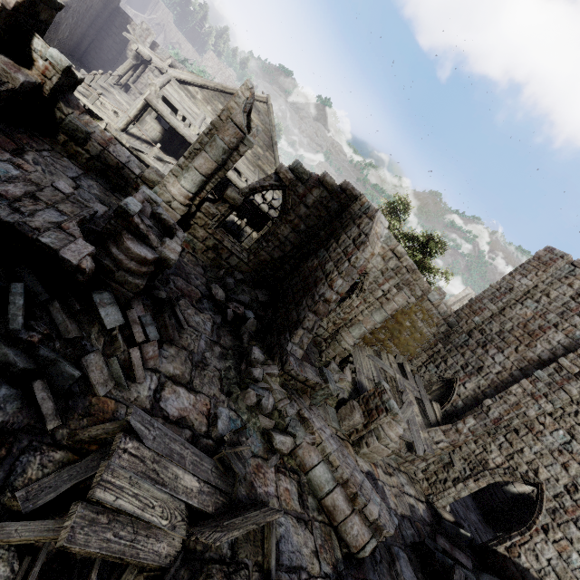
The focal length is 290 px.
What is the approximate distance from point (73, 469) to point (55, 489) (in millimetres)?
269

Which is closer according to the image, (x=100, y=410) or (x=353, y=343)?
(x=100, y=410)

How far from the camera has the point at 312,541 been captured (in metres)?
6.21

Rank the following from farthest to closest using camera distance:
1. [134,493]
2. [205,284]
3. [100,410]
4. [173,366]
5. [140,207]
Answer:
1. [205,284]
2. [173,366]
3. [140,207]
4. [100,410]
5. [134,493]

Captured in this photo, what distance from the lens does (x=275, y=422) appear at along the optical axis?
7.60m

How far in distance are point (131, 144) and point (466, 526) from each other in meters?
24.3

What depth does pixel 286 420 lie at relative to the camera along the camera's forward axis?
7.82 metres

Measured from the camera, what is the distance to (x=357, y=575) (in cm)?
656

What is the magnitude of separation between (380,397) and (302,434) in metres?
4.26

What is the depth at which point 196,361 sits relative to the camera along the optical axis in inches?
281

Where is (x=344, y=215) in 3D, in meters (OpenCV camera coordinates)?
(2.12, -2.90, 11.23)

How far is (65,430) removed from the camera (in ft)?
13.5

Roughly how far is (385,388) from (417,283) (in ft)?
18.4

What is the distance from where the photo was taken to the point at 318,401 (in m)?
9.30

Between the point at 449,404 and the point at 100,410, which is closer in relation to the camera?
the point at 100,410

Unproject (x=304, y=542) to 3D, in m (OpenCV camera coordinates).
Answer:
(0.29, 5.25, 6.04)

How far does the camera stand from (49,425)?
155 inches

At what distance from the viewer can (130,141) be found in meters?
13.5

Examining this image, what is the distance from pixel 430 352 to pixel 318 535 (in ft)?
41.0

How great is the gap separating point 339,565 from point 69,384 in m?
6.67

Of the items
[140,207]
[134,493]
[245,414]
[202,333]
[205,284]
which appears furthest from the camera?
[205,284]

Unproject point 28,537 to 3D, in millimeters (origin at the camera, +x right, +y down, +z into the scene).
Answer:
(-2562, 2429, 2842)

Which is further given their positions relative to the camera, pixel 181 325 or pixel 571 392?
pixel 571 392
